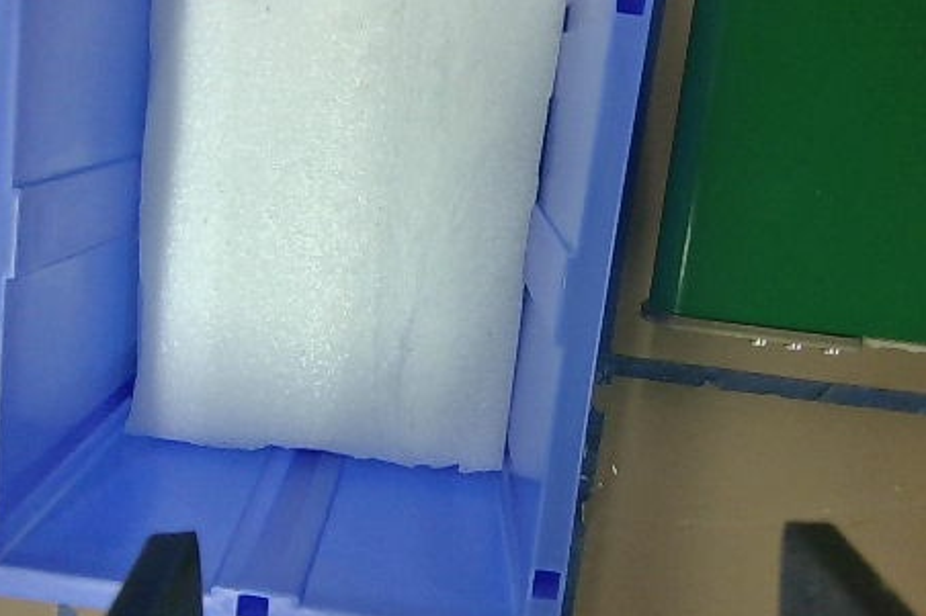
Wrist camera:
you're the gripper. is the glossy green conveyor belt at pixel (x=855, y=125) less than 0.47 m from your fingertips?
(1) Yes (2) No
(1)
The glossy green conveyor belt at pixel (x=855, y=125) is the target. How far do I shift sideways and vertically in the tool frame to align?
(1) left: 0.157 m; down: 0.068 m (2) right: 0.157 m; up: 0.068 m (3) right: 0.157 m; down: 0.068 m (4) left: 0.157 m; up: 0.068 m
(2)
